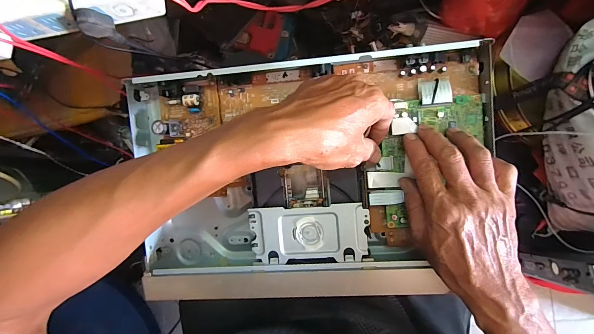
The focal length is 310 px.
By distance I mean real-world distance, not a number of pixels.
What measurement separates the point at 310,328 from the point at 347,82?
0.27m

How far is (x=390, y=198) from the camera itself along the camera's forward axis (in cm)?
34.3

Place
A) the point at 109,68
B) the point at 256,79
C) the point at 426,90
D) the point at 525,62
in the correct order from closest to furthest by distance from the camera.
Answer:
the point at 426,90
the point at 256,79
the point at 525,62
the point at 109,68

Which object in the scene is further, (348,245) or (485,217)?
(348,245)

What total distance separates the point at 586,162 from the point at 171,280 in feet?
1.96

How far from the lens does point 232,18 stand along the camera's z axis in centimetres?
66.0

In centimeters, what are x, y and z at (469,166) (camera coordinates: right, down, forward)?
(16.8, -0.1, 29.2)

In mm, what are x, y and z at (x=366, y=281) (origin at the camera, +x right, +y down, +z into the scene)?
(78, 128, 341)

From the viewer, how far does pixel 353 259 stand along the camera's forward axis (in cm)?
34.8

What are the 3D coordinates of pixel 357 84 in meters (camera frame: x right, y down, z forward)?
(0.054, -0.074, 0.275)

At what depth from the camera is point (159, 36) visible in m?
0.77

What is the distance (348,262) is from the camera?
0.35 metres

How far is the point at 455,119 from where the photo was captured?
13.17 inches

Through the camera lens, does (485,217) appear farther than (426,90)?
No

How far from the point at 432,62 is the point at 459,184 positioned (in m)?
0.14

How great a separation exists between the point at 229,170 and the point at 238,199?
17.4 centimetres

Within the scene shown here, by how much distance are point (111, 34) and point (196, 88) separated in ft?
0.34

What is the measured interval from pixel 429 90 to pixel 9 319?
0.40 m

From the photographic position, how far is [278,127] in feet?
0.78

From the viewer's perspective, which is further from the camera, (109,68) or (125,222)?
(109,68)

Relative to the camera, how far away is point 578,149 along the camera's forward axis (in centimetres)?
43.4

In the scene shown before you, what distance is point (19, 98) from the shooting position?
59.1 centimetres

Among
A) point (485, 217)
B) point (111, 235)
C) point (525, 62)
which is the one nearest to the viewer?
point (111, 235)
